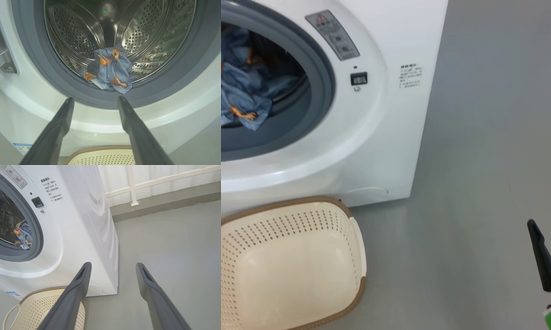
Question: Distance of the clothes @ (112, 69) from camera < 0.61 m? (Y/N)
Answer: Y

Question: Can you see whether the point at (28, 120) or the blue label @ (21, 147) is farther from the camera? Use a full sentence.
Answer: Between the point at (28, 120) and the blue label @ (21, 147), the one lying at greater depth is the blue label @ (21, 147).

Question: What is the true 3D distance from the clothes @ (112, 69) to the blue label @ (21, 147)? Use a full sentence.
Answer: The Euclidean distance from the clothes @ (112, 69) to the blue label @ (21, 147) measures 0.380 m.

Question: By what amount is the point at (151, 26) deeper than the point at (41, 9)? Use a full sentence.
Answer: The camera's distance to the point at (151, 26) is greater than its distance to the point at (41, 9) by 0.334 m.

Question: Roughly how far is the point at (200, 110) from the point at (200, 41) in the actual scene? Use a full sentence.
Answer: Between the point at (200, 110) and the point at (200, 41), the distance is 0.165 m.

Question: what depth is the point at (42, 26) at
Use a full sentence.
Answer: From where the picture was taken, the point at (42, 26) is about 0.155 m away.

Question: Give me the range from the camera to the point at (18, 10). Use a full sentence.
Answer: The range from the camera to the point at (18, 10) is 0.117 m.

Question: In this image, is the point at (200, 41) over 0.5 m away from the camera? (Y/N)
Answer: N

